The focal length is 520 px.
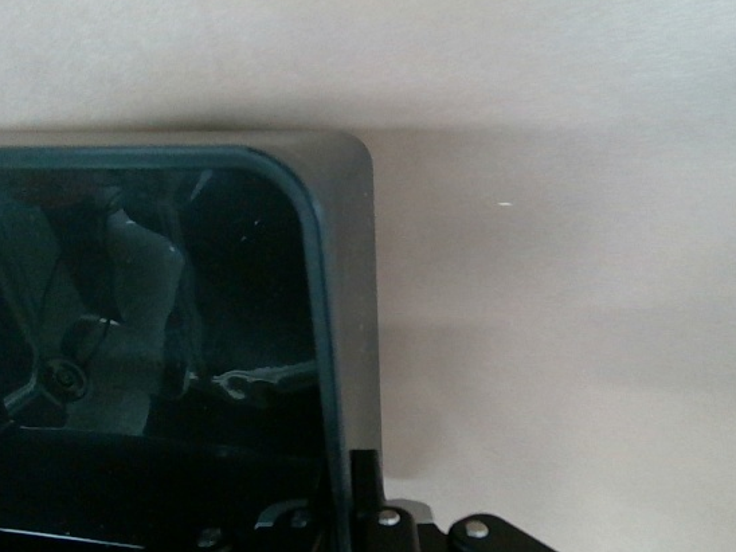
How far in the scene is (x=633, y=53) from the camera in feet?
0.613

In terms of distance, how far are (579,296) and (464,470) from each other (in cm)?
11.3

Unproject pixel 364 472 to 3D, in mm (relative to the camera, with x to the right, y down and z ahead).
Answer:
(-1, 53, 139)

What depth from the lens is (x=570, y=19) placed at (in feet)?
0.617

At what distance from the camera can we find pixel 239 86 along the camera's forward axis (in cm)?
22.4

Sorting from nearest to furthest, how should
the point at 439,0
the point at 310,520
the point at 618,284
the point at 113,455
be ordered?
the point at 310,520 → the point at 439,0 → the point at 618,284 → the point at 113,455

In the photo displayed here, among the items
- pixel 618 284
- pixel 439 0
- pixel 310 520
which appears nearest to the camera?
pixel 310 520

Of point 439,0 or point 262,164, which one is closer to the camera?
point 262,164

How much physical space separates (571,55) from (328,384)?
15.8 cm

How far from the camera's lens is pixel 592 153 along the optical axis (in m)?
0.202

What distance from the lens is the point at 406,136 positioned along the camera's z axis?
216 millimetres

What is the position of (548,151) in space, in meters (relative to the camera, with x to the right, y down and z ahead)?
(0.072, -0.050, 0.205)

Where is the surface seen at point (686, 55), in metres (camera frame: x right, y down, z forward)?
(0.115, -0.079, 0.183)

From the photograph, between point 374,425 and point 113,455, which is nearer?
point 374,425

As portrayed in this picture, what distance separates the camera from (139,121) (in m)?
0.238

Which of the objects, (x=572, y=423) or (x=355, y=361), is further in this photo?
(x=572, y=423)

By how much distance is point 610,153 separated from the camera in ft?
0.657

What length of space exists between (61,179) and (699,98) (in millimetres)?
242

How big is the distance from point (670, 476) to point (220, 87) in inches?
10.85

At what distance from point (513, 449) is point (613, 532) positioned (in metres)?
0.072

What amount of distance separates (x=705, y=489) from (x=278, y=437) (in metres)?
0.206

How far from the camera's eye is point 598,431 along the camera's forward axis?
24.4cm

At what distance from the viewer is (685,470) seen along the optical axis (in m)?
0.240
